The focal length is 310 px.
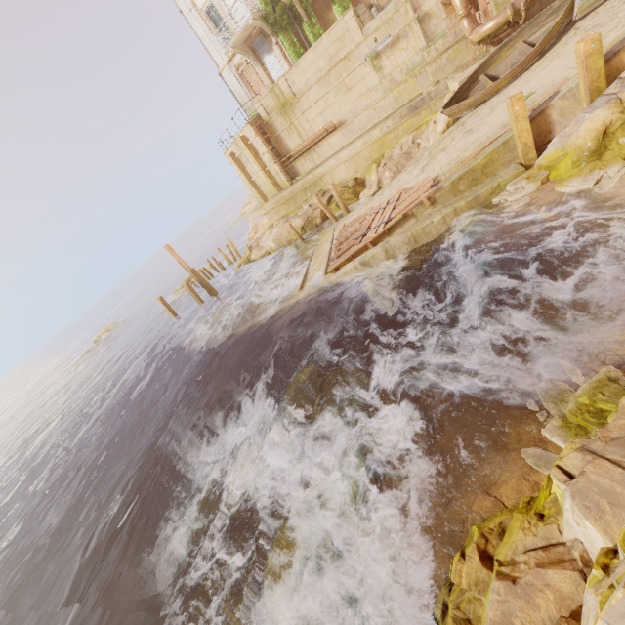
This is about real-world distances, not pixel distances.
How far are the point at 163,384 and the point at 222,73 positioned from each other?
82.3 feet

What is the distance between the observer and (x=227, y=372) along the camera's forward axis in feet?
50.3

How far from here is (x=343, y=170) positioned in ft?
68.1

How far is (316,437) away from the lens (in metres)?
7.95

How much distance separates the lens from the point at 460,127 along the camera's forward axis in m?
13.8

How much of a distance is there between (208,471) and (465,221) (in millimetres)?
12042

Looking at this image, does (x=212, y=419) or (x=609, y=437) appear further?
(x=212, y=419)

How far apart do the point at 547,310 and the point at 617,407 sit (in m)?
2.87

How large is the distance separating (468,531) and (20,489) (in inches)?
1132

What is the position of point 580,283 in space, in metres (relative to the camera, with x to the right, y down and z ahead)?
(5.56, -0.60, 6.48)

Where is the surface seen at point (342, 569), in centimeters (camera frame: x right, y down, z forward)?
(51, 439, 534)

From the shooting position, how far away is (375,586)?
16.1 feet

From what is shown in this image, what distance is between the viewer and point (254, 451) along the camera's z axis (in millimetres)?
9242

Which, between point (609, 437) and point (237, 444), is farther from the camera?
point (237, 444)

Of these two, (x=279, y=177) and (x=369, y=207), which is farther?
(x=279, y=177)

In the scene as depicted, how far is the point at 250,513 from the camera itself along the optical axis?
24.6 ft

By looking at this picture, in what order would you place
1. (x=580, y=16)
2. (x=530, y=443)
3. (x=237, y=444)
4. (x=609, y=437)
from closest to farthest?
1. (x=609, y=437)
2. (x=530, y=443)
3. (x=237, y=444)
4. (x=580, y=16)

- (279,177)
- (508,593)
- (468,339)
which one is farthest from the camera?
(279,177)

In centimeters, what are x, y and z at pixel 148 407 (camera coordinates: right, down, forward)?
(-949, 552, 1812)

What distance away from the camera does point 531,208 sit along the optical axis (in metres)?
8.97

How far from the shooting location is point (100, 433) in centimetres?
1995

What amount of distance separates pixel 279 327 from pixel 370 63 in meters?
16.5

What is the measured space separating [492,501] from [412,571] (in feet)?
5.27
